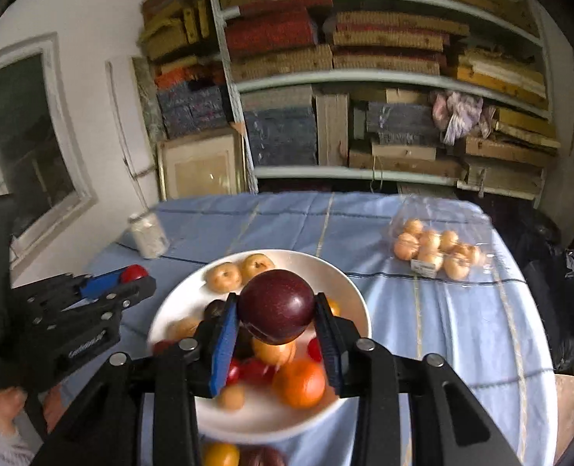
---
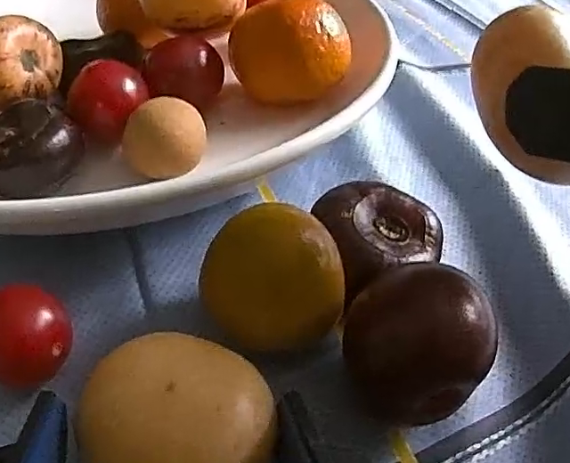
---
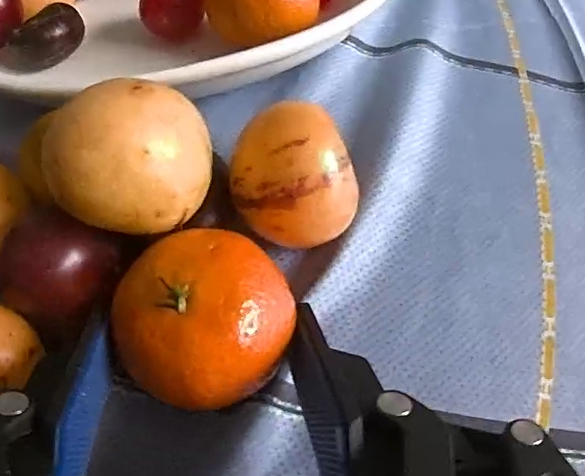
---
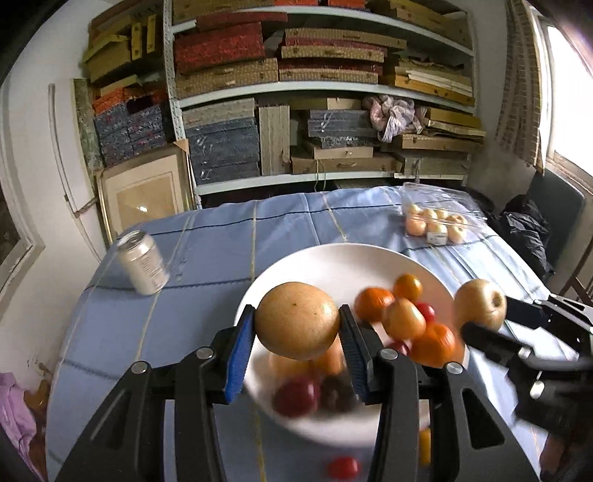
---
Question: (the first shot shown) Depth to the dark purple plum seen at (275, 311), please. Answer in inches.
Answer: 4.1 inches

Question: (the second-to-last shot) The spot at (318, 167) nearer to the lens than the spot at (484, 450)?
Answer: no

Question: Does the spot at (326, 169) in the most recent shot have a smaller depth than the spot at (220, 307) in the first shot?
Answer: no

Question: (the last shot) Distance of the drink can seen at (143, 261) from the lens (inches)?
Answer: 10.6 inches

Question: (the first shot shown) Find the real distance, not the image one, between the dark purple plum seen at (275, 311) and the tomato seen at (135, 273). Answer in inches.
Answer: 5.6 inches

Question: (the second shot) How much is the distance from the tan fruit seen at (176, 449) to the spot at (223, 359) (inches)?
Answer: 0.9 inches

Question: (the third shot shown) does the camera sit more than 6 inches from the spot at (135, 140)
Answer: no

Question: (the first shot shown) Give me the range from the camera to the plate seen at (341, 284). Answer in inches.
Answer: 11.1 inches

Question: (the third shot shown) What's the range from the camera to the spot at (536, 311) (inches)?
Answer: 5.3 inches

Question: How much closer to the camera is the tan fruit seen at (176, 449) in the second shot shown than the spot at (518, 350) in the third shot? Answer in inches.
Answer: 1.2 inches

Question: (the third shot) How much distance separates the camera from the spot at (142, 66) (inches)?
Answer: 7.5 inches

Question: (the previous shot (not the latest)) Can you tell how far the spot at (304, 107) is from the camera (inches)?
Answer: 5.0 inches

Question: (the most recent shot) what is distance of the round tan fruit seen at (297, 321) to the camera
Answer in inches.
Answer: 4.1 inches

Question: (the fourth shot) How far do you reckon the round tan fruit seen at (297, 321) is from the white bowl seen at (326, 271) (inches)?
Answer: 8.2 inches

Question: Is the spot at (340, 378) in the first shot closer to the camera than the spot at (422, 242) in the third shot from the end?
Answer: yes

